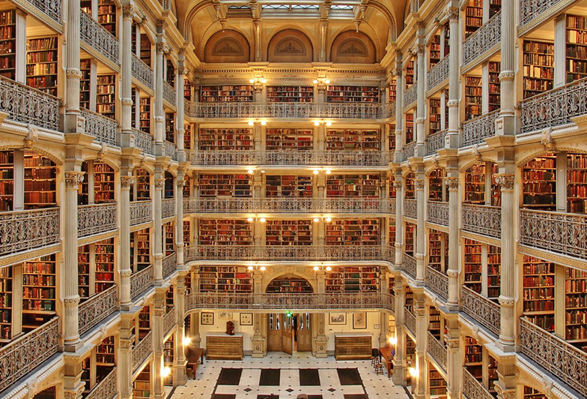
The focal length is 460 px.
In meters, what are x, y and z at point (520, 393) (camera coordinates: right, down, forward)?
(3.52, 3.00, 7.10)

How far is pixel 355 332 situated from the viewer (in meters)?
16.3

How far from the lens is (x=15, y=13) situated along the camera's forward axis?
21.4 feet

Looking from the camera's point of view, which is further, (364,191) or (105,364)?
(364,191)

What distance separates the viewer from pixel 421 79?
11.7m

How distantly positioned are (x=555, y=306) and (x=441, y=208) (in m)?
4.01

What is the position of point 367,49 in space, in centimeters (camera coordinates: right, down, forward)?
(267, -535, 1672)

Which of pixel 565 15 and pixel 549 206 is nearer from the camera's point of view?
pixel 565 15

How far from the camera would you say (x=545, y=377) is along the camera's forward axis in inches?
241

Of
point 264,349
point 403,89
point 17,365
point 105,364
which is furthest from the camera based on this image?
point 264,349

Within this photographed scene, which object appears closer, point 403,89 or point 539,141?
point 539,141

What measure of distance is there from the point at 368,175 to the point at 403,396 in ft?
23.9

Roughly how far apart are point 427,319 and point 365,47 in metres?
9.92

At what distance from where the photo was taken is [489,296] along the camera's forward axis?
8.68m

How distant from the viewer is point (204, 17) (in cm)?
1557

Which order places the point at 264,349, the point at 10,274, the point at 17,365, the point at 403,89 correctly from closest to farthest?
the point at 17,365 < the point at 10,274 < the point at 403,89 < the point at 264,349

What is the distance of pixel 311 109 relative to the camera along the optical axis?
620 inches

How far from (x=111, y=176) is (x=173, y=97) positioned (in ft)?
13.8

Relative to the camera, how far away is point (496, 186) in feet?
28.9

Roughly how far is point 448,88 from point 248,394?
32.2 feet

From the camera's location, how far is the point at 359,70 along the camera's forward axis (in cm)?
1636

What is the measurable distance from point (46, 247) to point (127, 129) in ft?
11.6

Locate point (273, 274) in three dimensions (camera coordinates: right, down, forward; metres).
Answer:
(-0.70, 2.62, 16.05)
